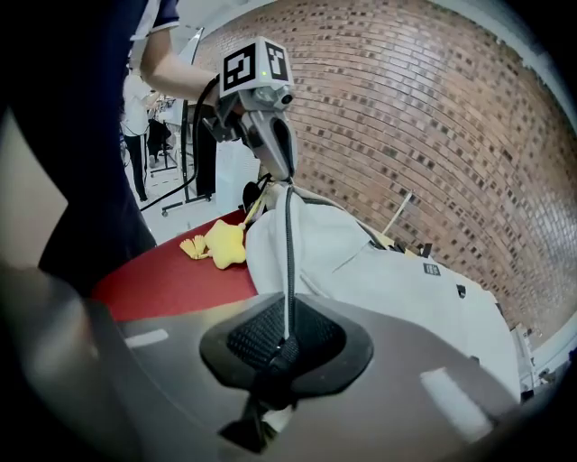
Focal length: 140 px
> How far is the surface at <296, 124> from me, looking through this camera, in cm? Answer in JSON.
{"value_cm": 91.0}
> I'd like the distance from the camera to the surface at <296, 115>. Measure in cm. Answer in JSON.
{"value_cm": 87.5}
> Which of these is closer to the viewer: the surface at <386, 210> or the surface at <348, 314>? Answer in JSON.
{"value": "surface at <348, 314>"}
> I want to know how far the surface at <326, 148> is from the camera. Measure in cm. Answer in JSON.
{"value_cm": 87.5}
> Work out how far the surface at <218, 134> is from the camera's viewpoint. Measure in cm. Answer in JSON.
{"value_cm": 18.4}
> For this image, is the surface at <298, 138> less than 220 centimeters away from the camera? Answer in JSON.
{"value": true}
